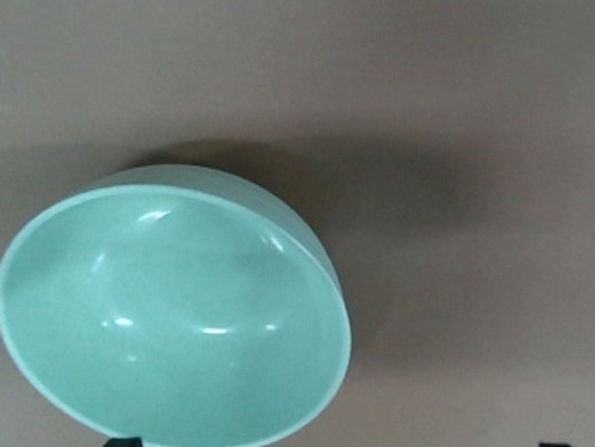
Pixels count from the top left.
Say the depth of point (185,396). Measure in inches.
Approximately 12.6 in.
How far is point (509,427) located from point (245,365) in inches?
Approximately 5.9 in.
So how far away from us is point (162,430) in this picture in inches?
Approximately 12.2 in.
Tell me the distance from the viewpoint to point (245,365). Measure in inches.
Approximately 12.6 in.
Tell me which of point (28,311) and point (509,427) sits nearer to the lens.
Point (28,311).
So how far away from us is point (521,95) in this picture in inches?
Approximately 10.3 in.
